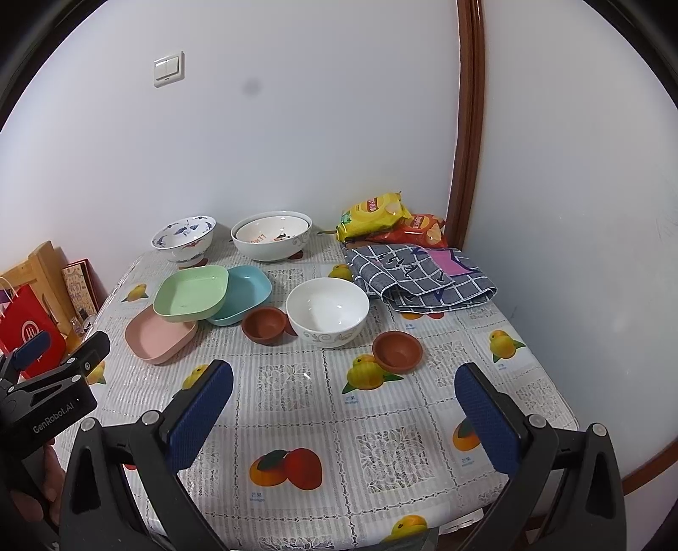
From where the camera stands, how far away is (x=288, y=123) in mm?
549

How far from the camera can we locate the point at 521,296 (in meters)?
0.54

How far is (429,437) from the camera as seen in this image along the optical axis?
27.1 centimetres

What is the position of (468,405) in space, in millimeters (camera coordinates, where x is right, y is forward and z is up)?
(52, 92, -49)

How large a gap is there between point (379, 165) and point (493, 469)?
2.321 ft

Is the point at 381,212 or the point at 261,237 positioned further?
the point at 261,237

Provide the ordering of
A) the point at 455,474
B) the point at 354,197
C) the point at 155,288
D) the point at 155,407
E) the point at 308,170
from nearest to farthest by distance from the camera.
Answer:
1. the point at 455,474
2. the point at 155,407
3. the point at 155,288
4. the point at 308,170
5. the point at 354,197

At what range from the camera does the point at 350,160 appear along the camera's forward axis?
2.080 feet

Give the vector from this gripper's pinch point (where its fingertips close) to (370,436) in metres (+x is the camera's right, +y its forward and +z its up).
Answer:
(0.031, 0.146, -0.140)

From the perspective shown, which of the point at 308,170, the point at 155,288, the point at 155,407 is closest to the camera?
the point at 155,407

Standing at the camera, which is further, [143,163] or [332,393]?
[143,163]

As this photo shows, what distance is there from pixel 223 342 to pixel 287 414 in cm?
17.0

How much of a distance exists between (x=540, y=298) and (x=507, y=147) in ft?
1.23

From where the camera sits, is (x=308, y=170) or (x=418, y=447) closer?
(x=418, y=447)

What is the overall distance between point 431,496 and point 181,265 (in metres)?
0.68

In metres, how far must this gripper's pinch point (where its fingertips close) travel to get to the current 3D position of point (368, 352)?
0.27

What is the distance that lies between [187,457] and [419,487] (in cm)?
26.5

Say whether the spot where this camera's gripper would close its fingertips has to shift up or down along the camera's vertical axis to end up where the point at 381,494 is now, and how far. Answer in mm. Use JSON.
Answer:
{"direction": "down", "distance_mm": 186}

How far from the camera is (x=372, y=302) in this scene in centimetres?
47.6

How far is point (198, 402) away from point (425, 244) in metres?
0.58

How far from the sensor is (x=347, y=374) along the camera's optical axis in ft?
1.16

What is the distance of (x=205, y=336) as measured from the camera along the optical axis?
396 mm

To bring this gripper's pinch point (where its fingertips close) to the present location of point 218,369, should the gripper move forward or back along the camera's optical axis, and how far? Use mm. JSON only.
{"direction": "back", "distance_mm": 34}

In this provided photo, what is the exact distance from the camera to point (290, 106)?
1.712ft

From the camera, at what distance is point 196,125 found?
491 millimetres

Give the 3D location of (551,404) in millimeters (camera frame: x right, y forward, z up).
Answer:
(321, 278, -178)

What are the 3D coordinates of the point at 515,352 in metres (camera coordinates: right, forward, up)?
(0.294, 0.371, -0.108)
